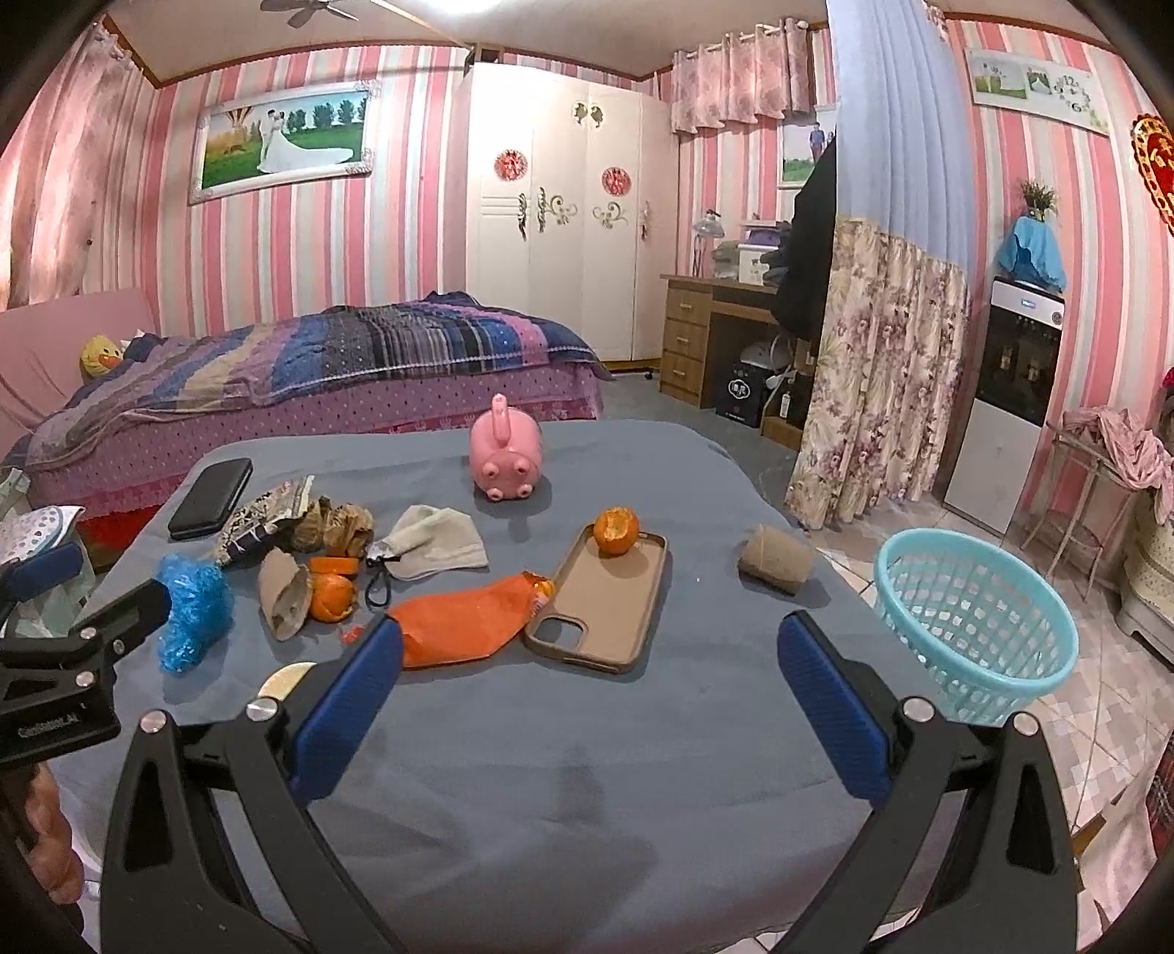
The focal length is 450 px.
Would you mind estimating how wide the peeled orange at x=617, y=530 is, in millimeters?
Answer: 38 millimeters
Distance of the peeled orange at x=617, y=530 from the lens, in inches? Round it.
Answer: 14 inches
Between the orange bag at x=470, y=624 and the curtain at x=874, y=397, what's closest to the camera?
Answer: the orange bag
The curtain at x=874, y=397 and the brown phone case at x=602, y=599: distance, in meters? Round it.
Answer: 1.21 meters
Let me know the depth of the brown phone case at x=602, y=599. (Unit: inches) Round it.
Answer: 13 inches
